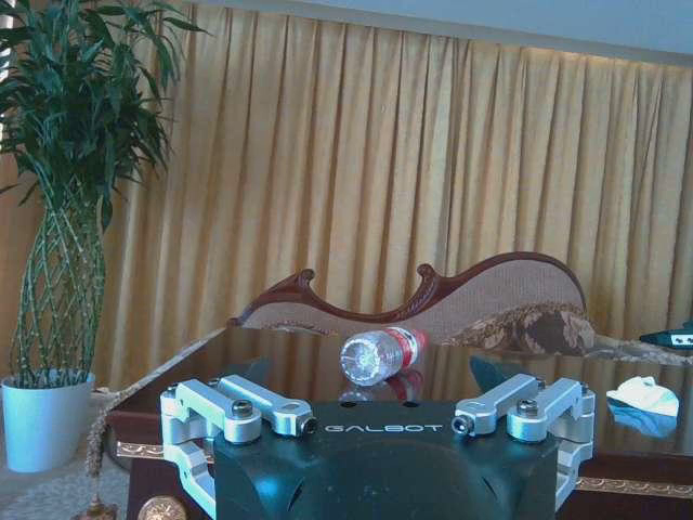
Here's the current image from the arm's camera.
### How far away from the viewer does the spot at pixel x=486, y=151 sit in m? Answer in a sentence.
The z-distance from the camera to the spot at pixel x=486, y=151 is 2.62 m.

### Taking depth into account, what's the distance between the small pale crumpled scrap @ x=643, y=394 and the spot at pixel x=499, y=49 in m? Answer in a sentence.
The direct distance between the small pale crumpled scrap @ x=643, y=394 and the spot at pixel x=499, y=49 works out to 2.61 m.

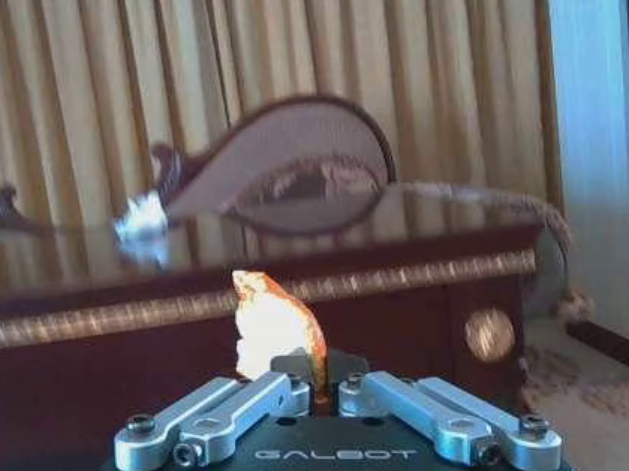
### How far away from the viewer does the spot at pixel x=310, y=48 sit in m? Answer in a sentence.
The z-distance from the camera to the spot at pixel x=310, y=48 is 2.59 m.

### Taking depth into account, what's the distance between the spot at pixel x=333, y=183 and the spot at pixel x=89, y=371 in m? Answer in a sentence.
The direct distance between the spot at pixel x=333, y=183 and the spot at pixel x=89, y=371 works out to 1.38 m.

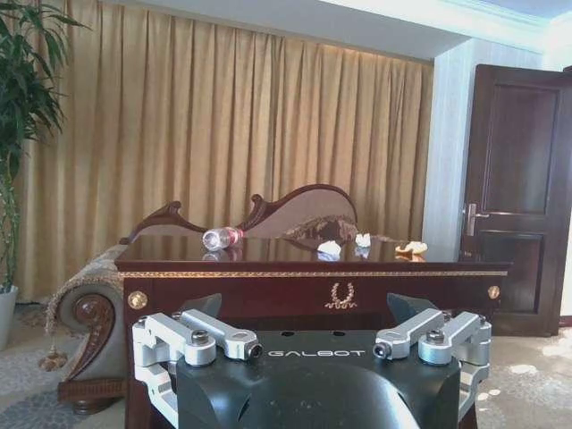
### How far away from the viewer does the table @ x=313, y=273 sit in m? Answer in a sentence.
The z-distance from the camera to the table @ x=313, y=273 is 0.96 m.

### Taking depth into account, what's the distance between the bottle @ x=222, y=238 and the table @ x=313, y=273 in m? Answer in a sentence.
The direct distance between the bottle @ x=222, y=238 and the table @ x=313, y=273 works out to 0.28 m.

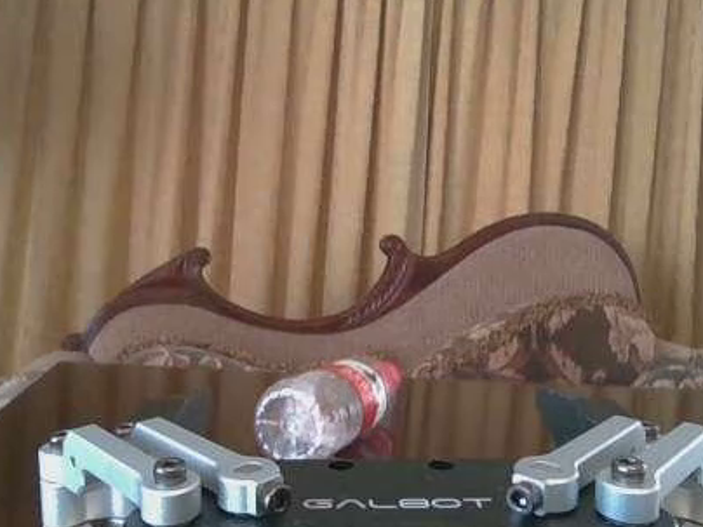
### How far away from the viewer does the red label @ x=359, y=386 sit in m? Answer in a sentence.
The z-distance from the camera to the red label @ x=359, y=386 is 0.53 m.

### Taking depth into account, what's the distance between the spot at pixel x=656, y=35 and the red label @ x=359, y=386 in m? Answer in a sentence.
The direct distance between the spot at pixel x=656, y=35 and the red label @ x=359, y=386 works out to 2.71 m.

